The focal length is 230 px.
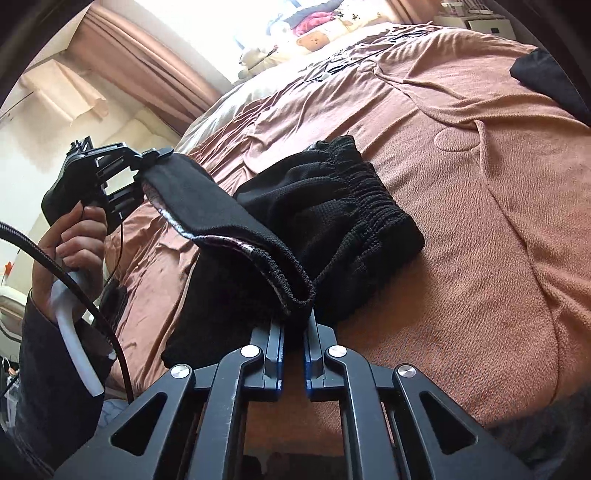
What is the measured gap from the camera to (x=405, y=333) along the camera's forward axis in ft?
0.444

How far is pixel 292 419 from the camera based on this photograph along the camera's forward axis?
144mm

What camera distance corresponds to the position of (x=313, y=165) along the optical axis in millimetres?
221

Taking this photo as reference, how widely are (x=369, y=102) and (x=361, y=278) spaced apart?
32.8 cm

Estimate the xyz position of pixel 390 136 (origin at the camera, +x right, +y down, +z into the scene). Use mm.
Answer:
(116, -141, 250)

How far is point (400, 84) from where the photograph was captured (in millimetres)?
312

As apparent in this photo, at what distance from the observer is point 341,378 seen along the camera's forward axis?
7.3 cm

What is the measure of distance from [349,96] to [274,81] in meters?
0.700

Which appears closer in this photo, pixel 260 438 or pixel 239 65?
pixel 260 438

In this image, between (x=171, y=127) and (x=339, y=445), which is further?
(x=171, y=127)

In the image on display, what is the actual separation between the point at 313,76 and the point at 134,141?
1.436 m

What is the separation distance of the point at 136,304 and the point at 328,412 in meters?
0.541

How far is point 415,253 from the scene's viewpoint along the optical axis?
15.0cm

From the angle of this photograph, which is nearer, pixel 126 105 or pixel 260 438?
pixel 260 438

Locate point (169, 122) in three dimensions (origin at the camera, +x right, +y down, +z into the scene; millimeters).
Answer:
(-960, -992, 1434)

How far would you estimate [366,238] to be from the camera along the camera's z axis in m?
0.160

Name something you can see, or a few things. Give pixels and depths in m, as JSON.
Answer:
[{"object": "black pants", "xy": [332, 222], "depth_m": 0.172}, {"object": "brown bedspread", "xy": [480, 222], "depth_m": 0.137}]

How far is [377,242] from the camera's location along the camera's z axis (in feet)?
0.499
